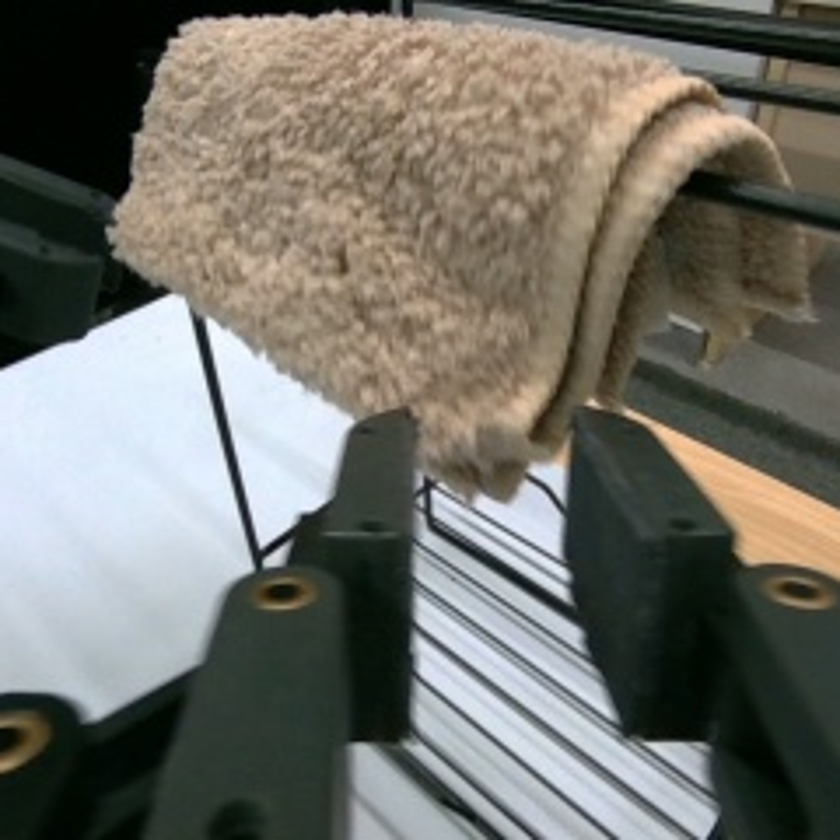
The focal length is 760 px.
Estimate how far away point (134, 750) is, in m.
0.064
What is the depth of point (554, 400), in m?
0.128
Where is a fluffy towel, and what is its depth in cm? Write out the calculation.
Location: (404, 204)
Endpoints: (334, 402), (579, 43)
Apparent span = sqrt((579 - 334)^2 + (402 - 43)^2) = 435 px
True span ≈ 7.5 cm
Distance from the camera = focal length * true span / apparent span = 760 * 7.5 / 435 = 13.1 cm
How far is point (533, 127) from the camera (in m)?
0.118
